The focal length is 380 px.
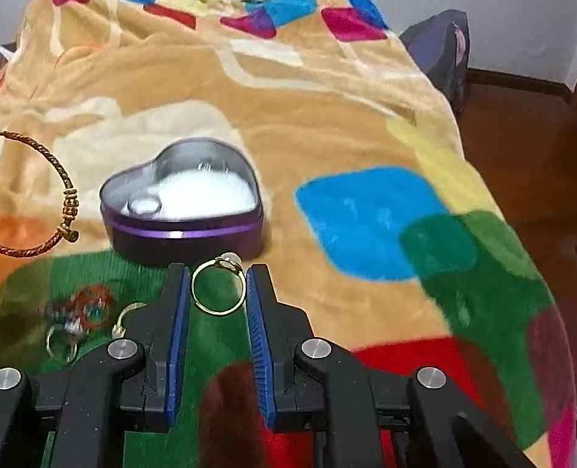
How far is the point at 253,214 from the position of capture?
0.20m

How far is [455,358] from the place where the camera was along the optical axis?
6.91 inches

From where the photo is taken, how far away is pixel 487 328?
0.19 metres

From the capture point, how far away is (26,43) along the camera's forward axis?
1.714ft

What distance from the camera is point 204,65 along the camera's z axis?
1.175ft

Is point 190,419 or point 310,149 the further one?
point 310,149

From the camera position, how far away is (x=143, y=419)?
0.07 metres

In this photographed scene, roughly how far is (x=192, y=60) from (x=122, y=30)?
28.1cm

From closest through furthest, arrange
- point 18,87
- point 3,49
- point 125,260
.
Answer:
1. point 125,260
2. point 18,87
3. point 3,49

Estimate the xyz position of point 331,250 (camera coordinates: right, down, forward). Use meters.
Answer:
(0.026, 0.010, 0.227)

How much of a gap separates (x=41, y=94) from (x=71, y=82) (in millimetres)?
153

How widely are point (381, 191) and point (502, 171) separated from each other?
121.4cm

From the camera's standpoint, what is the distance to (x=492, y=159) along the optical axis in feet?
4.12

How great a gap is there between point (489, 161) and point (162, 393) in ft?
4.72

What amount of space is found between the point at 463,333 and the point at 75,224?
0.836ft

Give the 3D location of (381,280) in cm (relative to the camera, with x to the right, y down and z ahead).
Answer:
(5.3, 2.7, 21.0)

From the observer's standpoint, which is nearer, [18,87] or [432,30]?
[18,87]

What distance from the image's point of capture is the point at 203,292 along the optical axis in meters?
0.20

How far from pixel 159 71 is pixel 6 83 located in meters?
0.40

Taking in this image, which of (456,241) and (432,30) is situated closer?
(456,241)

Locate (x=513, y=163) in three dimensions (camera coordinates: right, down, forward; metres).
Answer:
(0.884, -0.232, 1.256)

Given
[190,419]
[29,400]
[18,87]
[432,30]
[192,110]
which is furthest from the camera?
[432,30]

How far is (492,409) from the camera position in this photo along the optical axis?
15.6 cm
